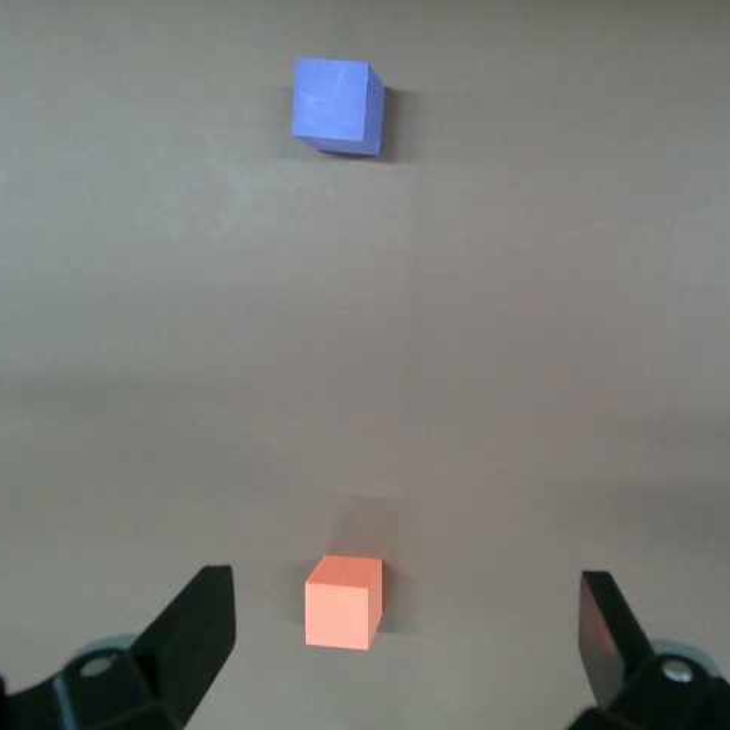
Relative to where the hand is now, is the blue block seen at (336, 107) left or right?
Left
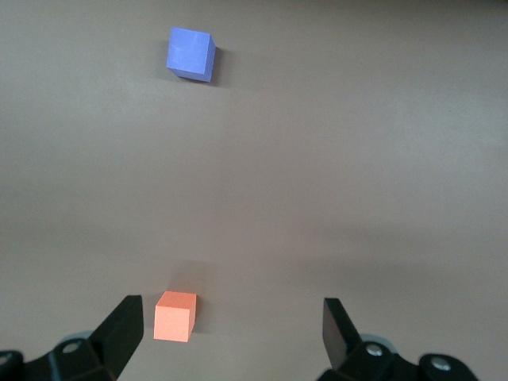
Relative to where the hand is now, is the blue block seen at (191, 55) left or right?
Left
